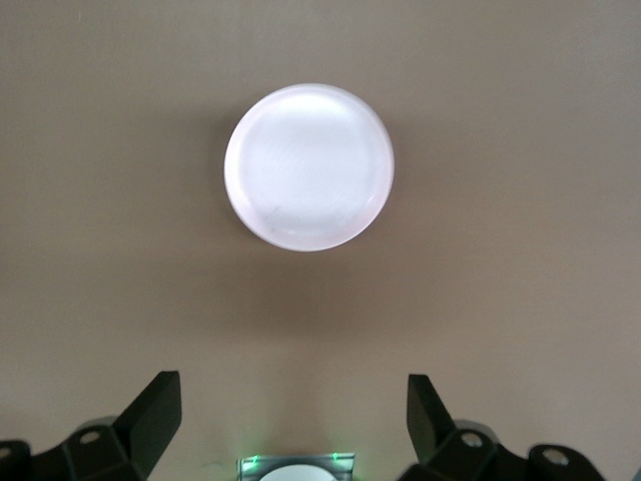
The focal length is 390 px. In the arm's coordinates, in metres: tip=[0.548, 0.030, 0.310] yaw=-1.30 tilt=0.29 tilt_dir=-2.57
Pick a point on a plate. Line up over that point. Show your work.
Plate: pixel (310, 155)
Spot straight below the gripper: (286, 191)
Gap right in the image ≈ 0.029 m
Gap up in the image ≈ 0.040 m
Image right, in the arm's axes = (cos(yaw), sin(yaw)) = (cos(-1.30), sin(-1.30)) = (0.267, -0.964)
Image up, in the arm's axes = (-sin(yaw), cos(yaw)) = (0.964, 0.267)
Move = gap right × image right + gap up × image up = 0.029 × (0.267, -0.964) + 0.040 × (0.964, 0.267) = (0.046, -0.017) m
Target = tip + move = (0.548, 0.030) + (0.046, -0.017) = (0.594, 0.013) m
Distance to move = √(0.046² + (-0.017)²) = 0.049 m
Lined up before the move (within 0.02 m)? 0.049 ≥ 0.02, so no
